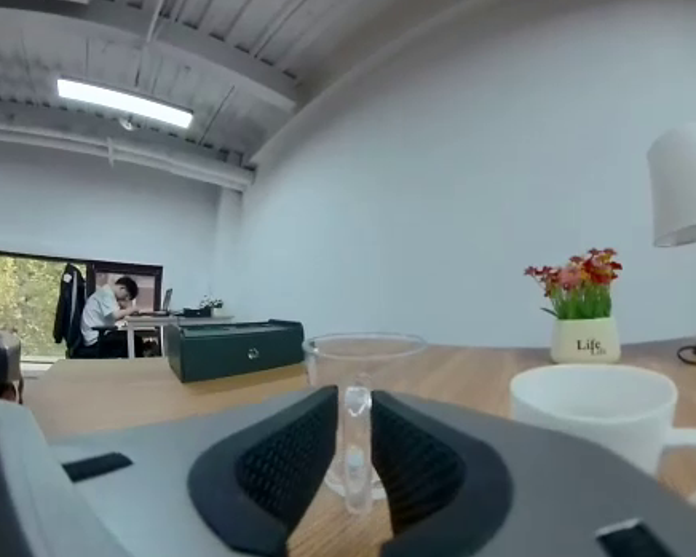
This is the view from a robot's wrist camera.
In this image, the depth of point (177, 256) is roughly 2.92 m.
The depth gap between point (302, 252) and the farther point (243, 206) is 0.99 m.
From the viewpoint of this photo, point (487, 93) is 0.90 m away.
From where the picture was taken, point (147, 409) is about 0.22 m away.
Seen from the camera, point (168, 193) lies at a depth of 2.78 m.
